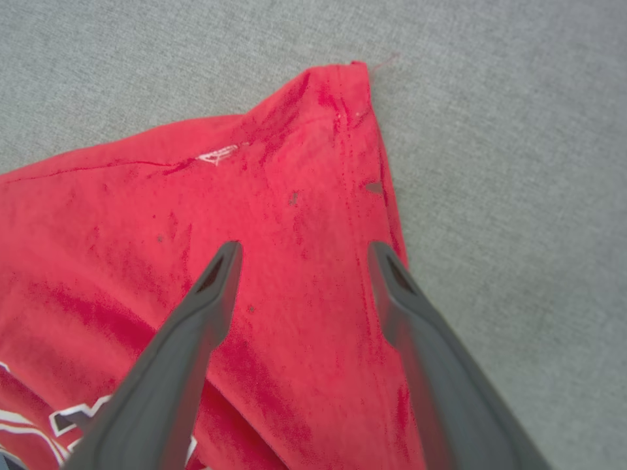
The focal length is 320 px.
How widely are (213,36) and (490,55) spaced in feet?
0.451

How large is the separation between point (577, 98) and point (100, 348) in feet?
0.868

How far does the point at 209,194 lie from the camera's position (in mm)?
158

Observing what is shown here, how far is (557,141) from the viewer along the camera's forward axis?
0.502 feet

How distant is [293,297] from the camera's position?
0.161m

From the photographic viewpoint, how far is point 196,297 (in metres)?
0.080

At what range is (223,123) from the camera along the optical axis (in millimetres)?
155

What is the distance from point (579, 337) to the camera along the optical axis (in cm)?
15.7

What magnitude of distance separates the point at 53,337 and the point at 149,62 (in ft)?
0.500

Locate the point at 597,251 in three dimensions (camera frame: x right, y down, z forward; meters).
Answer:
(0.137, 0.008, 0.154)

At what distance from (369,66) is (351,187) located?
6.0cm

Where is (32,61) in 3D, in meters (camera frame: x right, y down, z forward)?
(-0.158, -0.097, 0.165)

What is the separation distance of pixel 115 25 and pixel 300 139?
120 millimetres

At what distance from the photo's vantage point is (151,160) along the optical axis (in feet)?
0.520

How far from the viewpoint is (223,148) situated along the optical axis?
0.155m

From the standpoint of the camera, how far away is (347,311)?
6.24 inches

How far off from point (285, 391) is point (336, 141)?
128mm

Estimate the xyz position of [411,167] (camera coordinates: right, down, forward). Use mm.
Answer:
(47, -33, 156)
